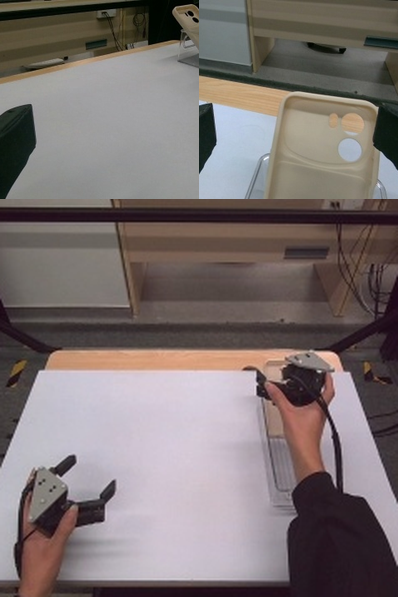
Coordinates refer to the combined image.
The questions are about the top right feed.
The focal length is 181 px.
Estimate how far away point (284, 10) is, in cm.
118.3
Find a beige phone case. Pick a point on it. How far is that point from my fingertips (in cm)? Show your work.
Where the fingertips would meet: pixel (293, 109), depth ≈ 11.2 cm
Beige phone case: pixel (319, 165), depth ≈ 14.5 cm
Forward = object depth - fingertip depth = 14.5 - 11.2 = 3.3 cm
Right of the fingertips ≈ 2.4 cm
Down from the fingertips ≈ 4.7 cm
Straight-line distance = √(forward² + right² + down²) = √(3.3² + 2.4² + 4.7²) = 6.2 cm
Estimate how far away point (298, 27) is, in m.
1.234
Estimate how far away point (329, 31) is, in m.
1.189
